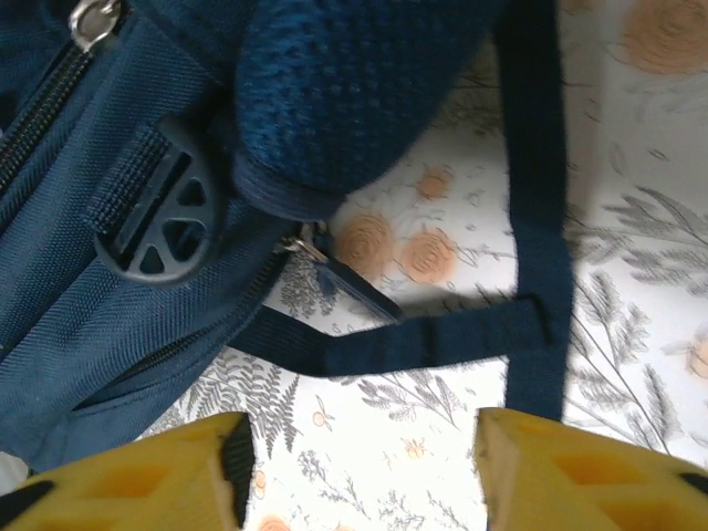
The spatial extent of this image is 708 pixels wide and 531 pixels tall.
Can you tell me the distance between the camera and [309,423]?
0.259 m

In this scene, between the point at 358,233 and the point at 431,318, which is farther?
the point at 358,233

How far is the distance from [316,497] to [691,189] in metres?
0.239

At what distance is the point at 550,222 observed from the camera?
7.41 inches

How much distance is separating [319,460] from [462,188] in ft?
0.570

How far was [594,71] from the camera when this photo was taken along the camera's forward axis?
0.603ft

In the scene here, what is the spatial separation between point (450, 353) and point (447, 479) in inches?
2.55

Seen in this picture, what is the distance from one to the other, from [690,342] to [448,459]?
4.44 inches

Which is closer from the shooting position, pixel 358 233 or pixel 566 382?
pixel 566 382

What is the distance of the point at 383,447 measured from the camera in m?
0.227

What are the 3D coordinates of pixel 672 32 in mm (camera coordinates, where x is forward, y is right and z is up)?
(169, 124, 92)

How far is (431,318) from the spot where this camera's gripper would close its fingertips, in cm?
11.0

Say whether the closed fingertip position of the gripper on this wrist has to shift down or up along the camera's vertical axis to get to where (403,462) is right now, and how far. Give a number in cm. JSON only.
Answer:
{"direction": "down", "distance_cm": 6.5}

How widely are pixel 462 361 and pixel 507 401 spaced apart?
2.7 cm

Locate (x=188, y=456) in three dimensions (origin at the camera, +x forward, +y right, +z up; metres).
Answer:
(0.070, -0.028, -0.031)

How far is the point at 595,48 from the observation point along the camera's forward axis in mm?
184

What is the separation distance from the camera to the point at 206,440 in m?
0.076

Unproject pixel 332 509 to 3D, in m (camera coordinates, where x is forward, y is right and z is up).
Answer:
(0.242, -0.014, -0.138)

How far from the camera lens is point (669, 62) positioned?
168 millimetres

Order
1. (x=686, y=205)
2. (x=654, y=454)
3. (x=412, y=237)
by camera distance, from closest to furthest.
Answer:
1. (x=654, y=454)
2. (x=686, y=205)
3. (x=412, y=237)

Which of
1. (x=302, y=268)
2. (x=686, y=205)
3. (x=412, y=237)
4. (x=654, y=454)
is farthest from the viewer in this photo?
(x=302, y=268)

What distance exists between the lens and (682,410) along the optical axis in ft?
0.509

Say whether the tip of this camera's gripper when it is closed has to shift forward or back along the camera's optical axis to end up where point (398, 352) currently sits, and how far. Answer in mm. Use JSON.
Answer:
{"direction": "forward", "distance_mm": 106}

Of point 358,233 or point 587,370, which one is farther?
point 358,233

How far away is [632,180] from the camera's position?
0.563ft

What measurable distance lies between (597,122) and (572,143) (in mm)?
12

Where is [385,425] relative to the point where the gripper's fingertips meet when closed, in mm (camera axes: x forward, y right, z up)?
(135, 14, -49)
